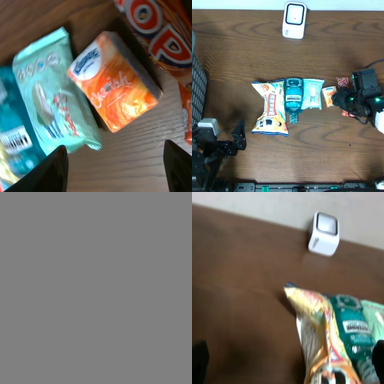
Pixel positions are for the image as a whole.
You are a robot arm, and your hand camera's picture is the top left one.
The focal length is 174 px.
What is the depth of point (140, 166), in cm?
18.2
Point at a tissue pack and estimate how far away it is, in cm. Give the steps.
Position in the image: (116, 87)
Edges: (87, 46), (139, 115)
Span in the image = sqrt((139 - 87)**2 + (115 - 46)**2) = 86 px
Physical span ~ 6.9 cm
Depth = focal length * physical span / span in the image = 174 * 6.9 / 86 = 14.0 cm
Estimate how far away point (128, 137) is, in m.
0.180
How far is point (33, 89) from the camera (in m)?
0.174
